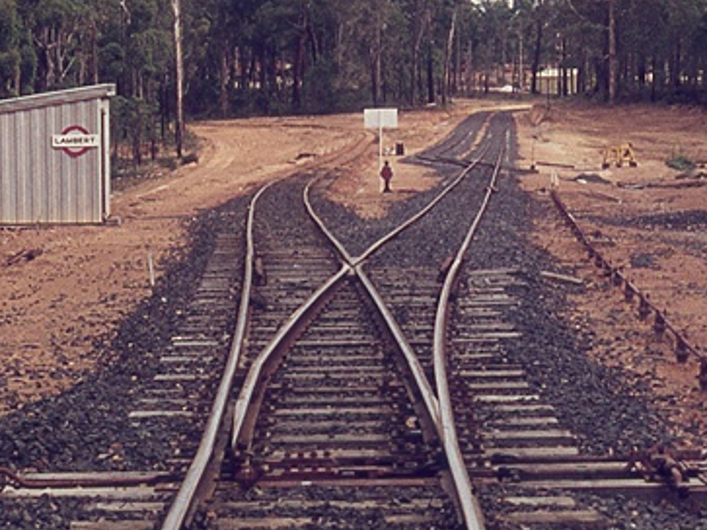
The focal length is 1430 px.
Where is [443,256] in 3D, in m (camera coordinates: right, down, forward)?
(1.22, -0.12, 19.44)

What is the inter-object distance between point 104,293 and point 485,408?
848 cm

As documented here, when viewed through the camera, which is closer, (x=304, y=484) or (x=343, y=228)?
(x=304, y=484)

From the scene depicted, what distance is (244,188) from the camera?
38.4m

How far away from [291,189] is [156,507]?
27.0m

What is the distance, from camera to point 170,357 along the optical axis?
12.2 meters

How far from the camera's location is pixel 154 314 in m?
14.9

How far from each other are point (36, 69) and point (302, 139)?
58.5ft

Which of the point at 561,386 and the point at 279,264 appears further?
the point at 279,264

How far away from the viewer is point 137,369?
1179 cm

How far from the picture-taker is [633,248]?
73.6 feet

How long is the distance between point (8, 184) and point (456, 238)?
9709mm

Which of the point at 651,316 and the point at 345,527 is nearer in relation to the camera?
the point at 345,527

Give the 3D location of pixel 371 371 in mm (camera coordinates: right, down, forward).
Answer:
(140, 824, 11246)

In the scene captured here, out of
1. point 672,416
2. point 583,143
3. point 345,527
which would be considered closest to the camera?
point 345,527

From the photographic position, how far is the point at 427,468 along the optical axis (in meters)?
8.09

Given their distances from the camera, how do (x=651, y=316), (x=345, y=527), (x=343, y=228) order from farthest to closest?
(x=343, y=228) > (x=651, y=316) > (x=345, y=527)

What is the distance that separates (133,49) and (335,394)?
2474 inches

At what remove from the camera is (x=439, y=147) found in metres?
58.4

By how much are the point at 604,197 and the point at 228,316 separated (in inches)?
848

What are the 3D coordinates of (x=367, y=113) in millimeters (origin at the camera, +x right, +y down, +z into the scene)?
(297, -3277, 31037)

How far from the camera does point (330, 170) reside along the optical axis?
42.4 metres

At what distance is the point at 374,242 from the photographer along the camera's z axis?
21316 mm
